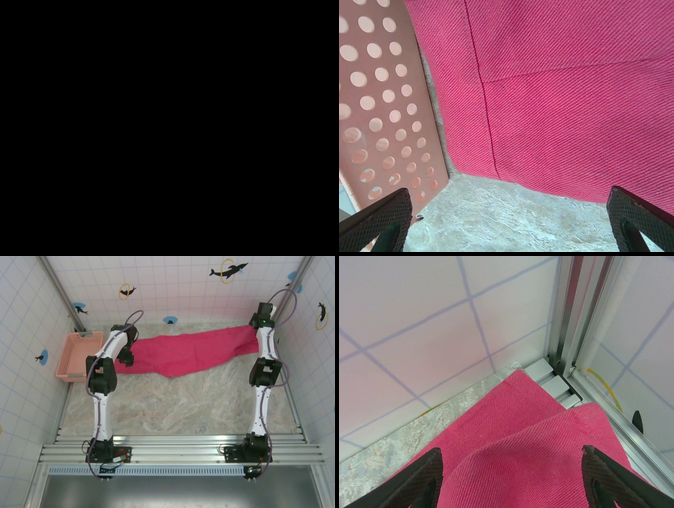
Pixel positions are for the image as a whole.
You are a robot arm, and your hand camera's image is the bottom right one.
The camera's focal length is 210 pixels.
Q1. Is the aluminium frame post at (574, 314) on the gripper's right or left side? Answer in a sentence.
A1. Compared with the jaws, the aluminium frame post at (574, 314) is off to the right.

Q2. Measure the gap from the fingertips to the pants at (511, 418). Reply in plain English.
A2. Straight-line range from the fingertips to the pants at (511, 418): 0.097 meters.

Q3. how far do I still have to push forward to be even with the aluminium frame post at (574, 314)
Answer in a sentence.
A3. Ignoring sideways offset, the aluminium frame post at (574, 314) is ahead of the fingertips along the gripper's axis by 0.126 meters.

Q4. How far should the fingers shift up or down, in the wrist frame, to be in line with the aluminium frame post at (574, 314)? Answer in a sentence.
A4. The TCP, moving up or down in the tool frame to center on the aluminium frame post at (574, 314), needs to go 0.047 meters up.

